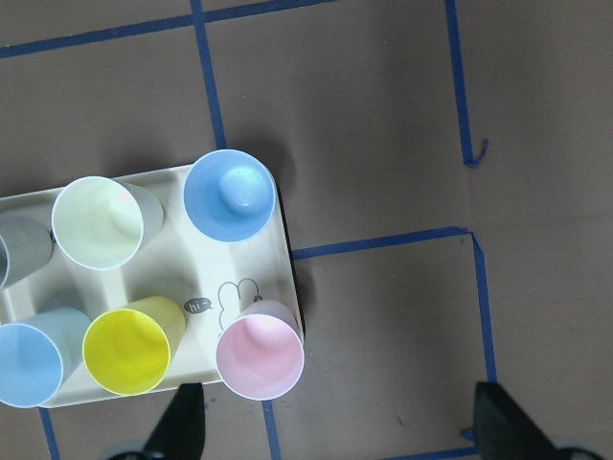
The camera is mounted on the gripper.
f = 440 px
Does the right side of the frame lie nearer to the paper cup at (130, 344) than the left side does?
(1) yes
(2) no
2
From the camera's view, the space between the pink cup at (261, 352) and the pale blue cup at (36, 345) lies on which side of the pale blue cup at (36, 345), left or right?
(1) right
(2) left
1
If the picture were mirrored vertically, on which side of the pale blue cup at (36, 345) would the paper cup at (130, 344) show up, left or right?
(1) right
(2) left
1
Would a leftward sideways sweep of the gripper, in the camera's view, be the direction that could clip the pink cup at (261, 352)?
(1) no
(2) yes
2
